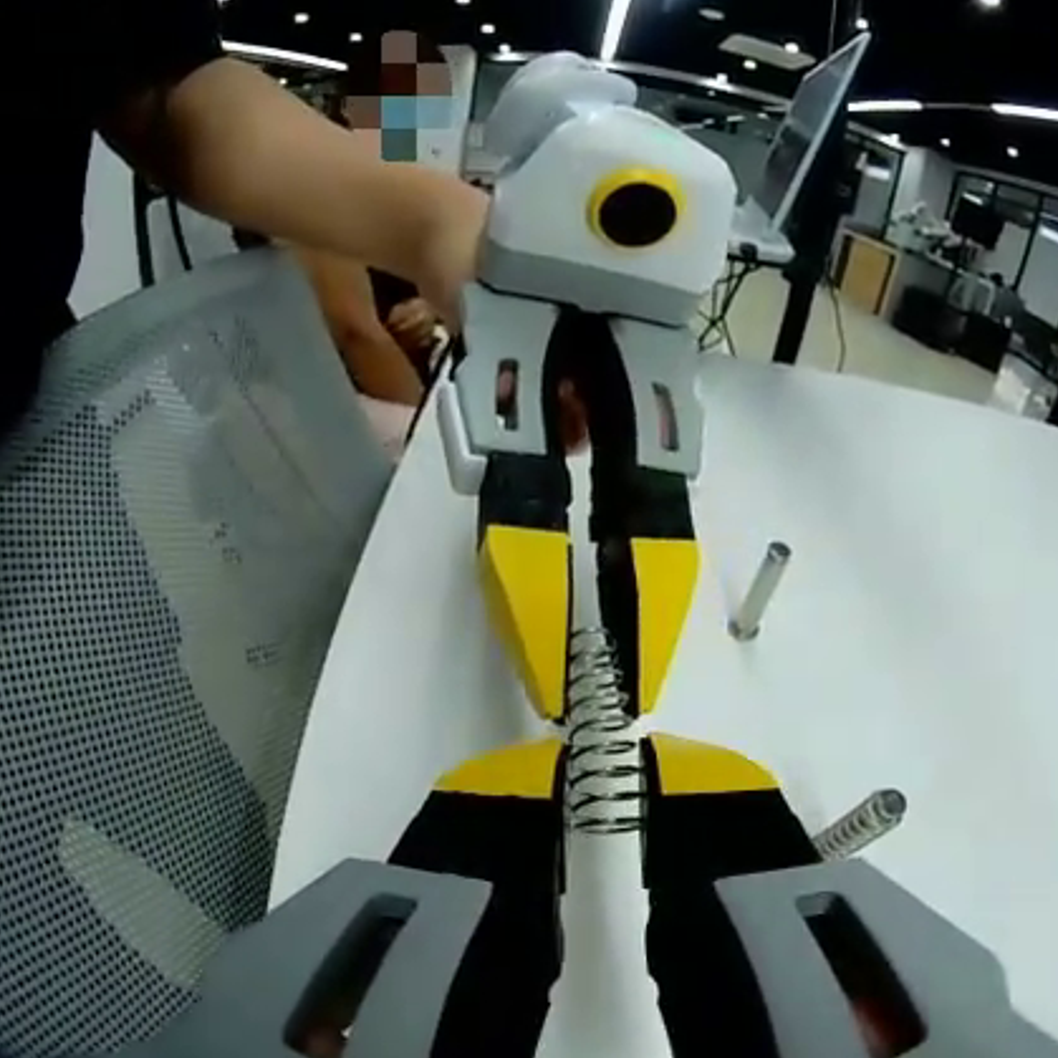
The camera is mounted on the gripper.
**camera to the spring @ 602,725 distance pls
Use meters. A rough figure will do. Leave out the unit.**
0.12

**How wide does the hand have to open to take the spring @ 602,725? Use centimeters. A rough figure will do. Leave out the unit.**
2

